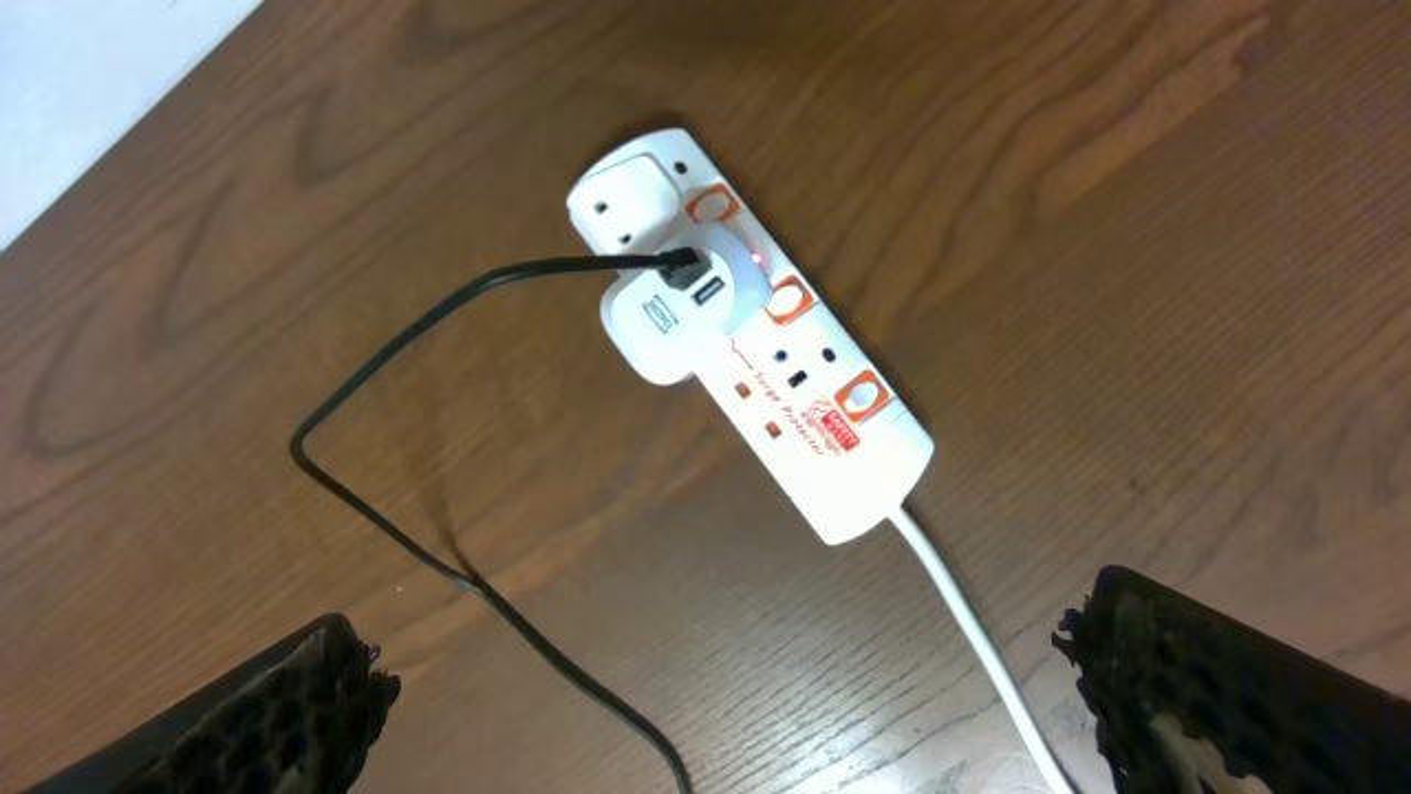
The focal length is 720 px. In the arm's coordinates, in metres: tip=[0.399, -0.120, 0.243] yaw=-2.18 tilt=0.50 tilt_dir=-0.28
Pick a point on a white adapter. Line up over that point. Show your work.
White adapter: pixel (737, 329)
Where the gripper would land: (790, 492)
Offset right in the picture ≈ -0.023 m
Offset up in the picture ≈ 0.073 m
Picture right, in the arm's axes = (cos(yaw), sin(yaw)) = (cos(-2.18), sin(-2.18)) = (-0.572, -0.820)
Picture up, in the arm's axes = (-sin(yaw), cos(yaw)) = (0.820, -0.572)
Move = offset right × picture right + offset up × picture up = -0.023 × (-0.572, -0.820) + 0.073 × (0.820, -0.572) = (0.073, -0.023) m
Target = tip + move = (0.399, -0.120) + (0.073, -0.023) = (0.472, -0.143) m
Length of the move = √(0.073² + (-0.023)²) = 0.077 m
Lined up before the move (within 0.02 m)? 0.077 ≥ 0.02, so no
